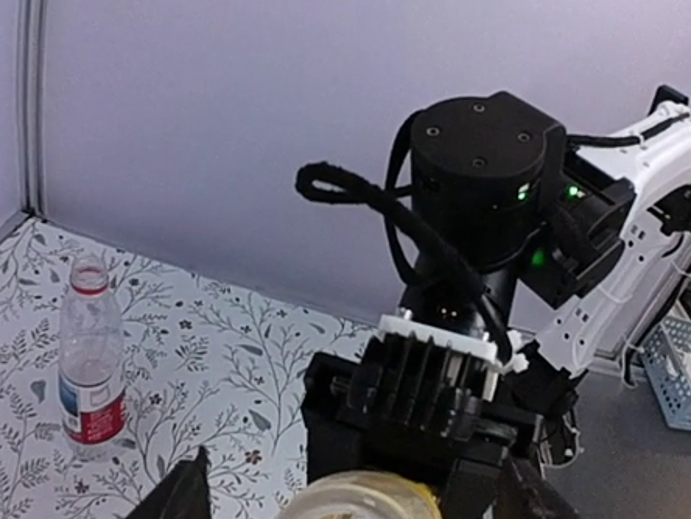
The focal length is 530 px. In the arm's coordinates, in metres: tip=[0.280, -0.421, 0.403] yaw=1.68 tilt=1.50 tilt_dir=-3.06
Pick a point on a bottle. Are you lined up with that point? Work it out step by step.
Bottle: pixel (92, 334)
Spot straight below the gripper: below the picture
Error right in the picture ~ -0.151 m
Error up in the picture ~ 0.227 m
Picture right, in the arm's axes = (cos(yaw), sin(yaw)) = (cos(1.68), sin(1.68)) = (-0.109, 0.994)
Picture up, in the arm's axes = (-sin(yaw), cos(yaw)) = (-0.994, -0.109)
Move = error right * picture right + error up * picture up = -0.151 * (-0.109, 0.994) + 0.227 * (-0.994, -0.109) = (-0.209, -0.175) m
Goal = tip + move = (0.280, -0.421) + (-0.209, -0.175) = (0.071, -0.596) m
Length of the move = sqrt((-0.209)**2 + (-0.175)**2) = 0.273 m
Lined up (within 0.02 m)? 0.273 >= 0.02, so no
